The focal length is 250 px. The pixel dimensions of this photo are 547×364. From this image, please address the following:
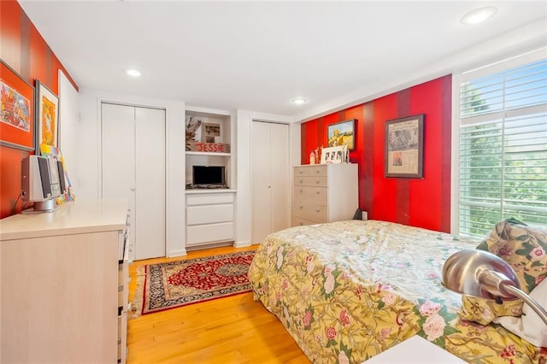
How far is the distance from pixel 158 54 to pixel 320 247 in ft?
7.07

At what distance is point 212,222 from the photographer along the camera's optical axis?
4.03m

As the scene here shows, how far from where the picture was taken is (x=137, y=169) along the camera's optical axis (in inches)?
139

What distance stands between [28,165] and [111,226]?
85cm

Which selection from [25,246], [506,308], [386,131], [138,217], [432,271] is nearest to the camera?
[506,308]

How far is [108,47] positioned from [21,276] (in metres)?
1.87

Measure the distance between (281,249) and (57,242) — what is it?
1.49 metres

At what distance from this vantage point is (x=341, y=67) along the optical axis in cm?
249

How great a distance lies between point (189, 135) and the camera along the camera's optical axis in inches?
165

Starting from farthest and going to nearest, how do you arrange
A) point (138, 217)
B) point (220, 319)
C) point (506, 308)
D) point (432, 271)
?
point (138, 217)
point (220, 319)
point (432, 271)
point (506, 308)

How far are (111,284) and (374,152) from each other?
297 centimetres

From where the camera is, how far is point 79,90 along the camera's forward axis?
3115 millimetres

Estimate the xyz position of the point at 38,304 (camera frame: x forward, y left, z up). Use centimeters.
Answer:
(111, 103, -54)

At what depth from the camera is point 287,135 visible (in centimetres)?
459

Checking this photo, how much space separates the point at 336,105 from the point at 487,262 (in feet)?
10.6

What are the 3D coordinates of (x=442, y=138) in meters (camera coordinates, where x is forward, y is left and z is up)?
(2.46, -1.64, 0.42)

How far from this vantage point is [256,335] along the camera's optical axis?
6.19 ft

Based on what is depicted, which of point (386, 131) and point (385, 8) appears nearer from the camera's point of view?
point (385, 8)

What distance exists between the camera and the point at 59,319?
3.74 ft

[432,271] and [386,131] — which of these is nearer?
[432,271]

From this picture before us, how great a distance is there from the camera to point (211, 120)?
4.54 m

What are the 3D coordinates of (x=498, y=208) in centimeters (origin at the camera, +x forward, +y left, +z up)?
(211, -188, -22)
